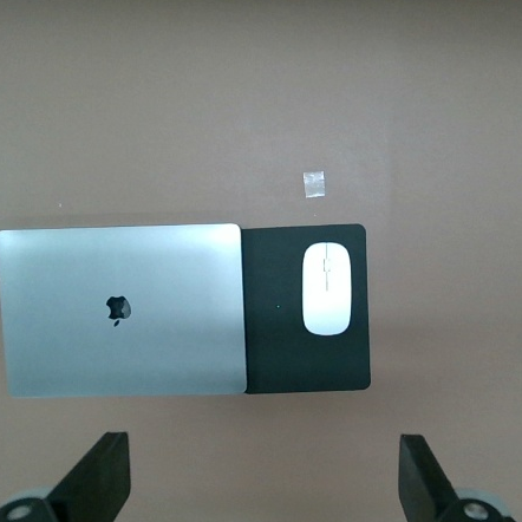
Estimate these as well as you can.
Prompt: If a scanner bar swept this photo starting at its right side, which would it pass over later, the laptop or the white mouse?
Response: The laptop

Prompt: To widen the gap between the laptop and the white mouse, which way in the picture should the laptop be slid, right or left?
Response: Left

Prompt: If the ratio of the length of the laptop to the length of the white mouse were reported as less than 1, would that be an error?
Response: Yes

